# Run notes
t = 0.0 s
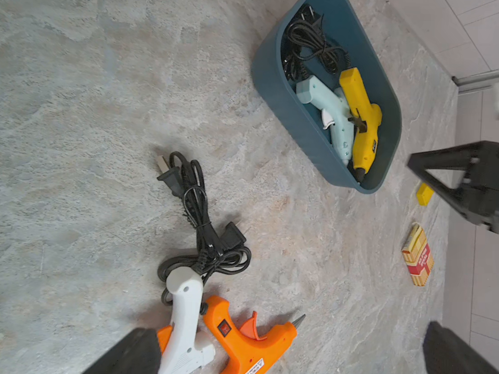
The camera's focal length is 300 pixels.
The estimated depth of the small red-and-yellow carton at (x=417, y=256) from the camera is 22.2 inches.
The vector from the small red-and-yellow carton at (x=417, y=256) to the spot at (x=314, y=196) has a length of 12.0 inches.
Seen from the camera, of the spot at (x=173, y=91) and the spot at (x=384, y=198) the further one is the spot at (x=384, y=198).
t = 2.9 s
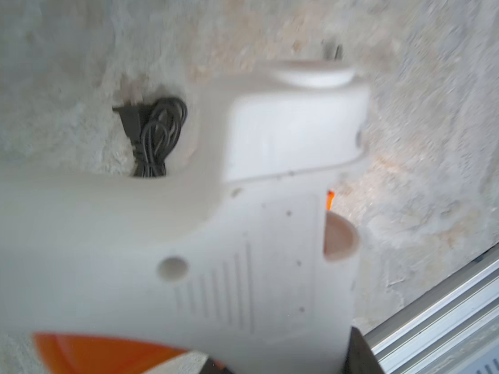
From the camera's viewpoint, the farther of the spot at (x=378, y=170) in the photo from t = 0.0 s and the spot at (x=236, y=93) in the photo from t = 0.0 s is the spot at (x=378, y=170) in the photo from t = 0.0 s.
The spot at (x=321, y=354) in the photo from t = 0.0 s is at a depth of 17.1 inches.
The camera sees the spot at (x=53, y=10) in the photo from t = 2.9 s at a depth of 8.8 inches.
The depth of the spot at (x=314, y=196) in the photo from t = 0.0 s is 16.5 inches.
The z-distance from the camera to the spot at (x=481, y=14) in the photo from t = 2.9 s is 8.6 inches.
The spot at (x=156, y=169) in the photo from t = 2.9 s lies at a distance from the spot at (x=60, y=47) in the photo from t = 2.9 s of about 4.0 inches.
